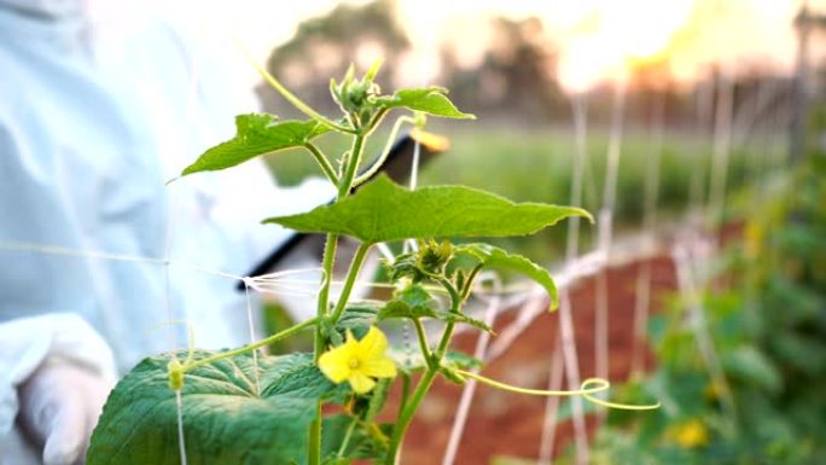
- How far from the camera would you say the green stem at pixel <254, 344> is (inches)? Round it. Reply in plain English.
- Looks like 32 in.
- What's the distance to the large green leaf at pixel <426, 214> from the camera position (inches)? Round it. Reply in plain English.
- Roughly 32 in.
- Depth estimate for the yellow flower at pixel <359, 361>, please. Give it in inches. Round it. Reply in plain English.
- About 32 in from the camera.
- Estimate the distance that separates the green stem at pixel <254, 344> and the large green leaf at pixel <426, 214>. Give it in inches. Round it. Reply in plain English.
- About 4 in apart.
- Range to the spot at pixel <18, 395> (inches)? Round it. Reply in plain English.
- Roughly 43 in.
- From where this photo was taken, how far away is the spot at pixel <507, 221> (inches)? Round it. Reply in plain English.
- I'd estimate 33 in.
